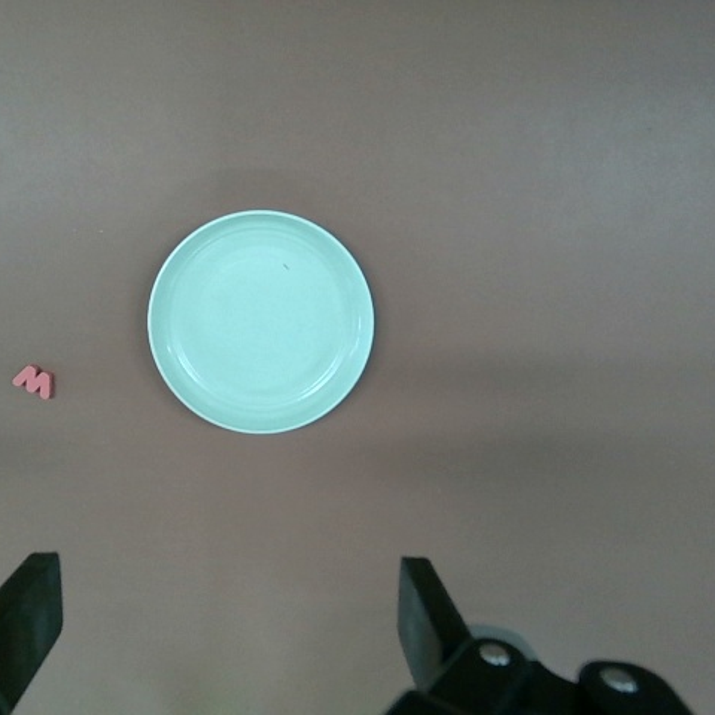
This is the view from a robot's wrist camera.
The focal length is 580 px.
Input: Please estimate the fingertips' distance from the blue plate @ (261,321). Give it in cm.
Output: roughly 37.4 cm
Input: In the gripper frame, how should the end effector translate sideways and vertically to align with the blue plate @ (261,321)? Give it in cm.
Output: 0.3 cm right, then 5.3 cm up
